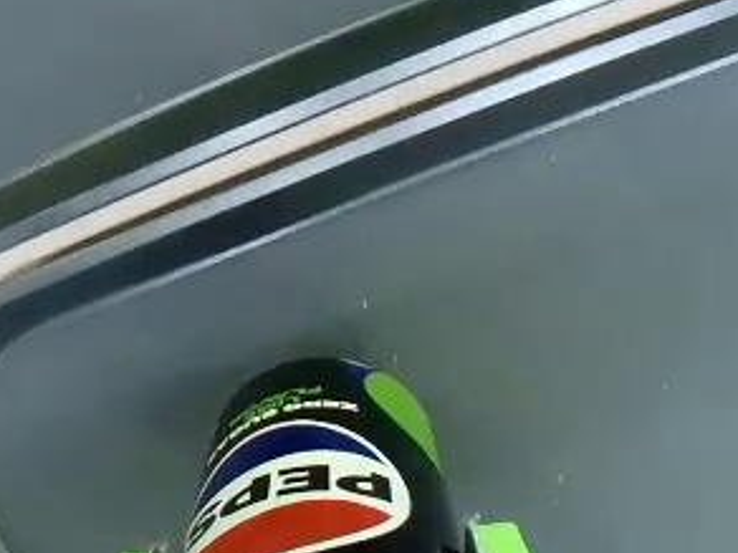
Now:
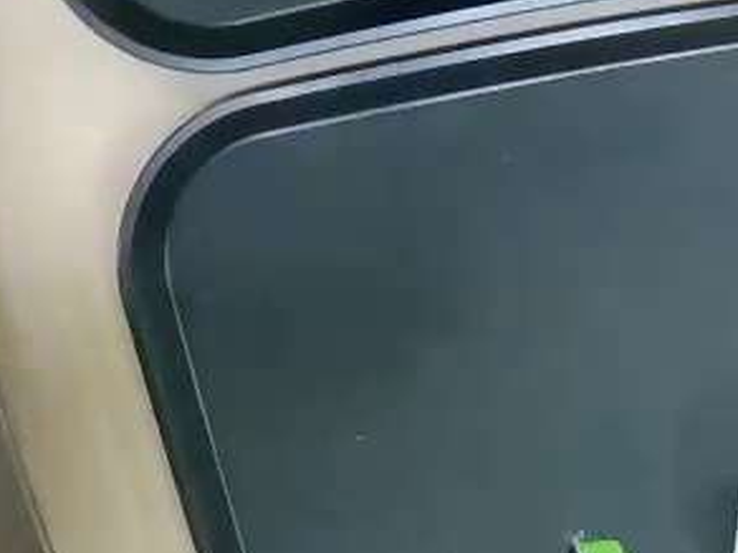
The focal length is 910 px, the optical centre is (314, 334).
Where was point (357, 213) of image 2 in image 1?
[187, 404]
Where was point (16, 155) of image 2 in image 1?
out of view
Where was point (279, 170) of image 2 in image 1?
[78, 365]
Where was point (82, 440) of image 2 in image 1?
out of view
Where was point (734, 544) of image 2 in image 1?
out of view
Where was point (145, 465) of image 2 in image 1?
out of view
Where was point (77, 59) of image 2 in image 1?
out of view
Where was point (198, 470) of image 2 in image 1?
out of view
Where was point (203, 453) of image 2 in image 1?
out of view
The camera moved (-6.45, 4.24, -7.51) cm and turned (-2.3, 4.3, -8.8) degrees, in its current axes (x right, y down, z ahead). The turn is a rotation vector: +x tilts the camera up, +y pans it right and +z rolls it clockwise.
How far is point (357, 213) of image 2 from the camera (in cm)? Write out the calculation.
Match in image 1: (187, 404)
Lens distortion: small
With the camera's turn undone = (187, 404) rotated by (2.3, -4.3, 8.8) degrees = (110, 342)
Parallax in x = 110 − 357 = -247 px
Pixels from centre = 110 − 314 = -204 px
Depth = (focal length × move right − pixels from centre × move ahead) ÷ parallax = (910 × (-6.45) − (-204) × (-7.51)) ÷ (-247) = (-5869.5 − 1532.04) ÷ (-247) = -7401.54 ÷ (-247) = 30.0 cm
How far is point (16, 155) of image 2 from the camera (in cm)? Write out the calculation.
Match in image 1: out of view, so can't triangulate
Depth by eye ≈ 29.6 cm
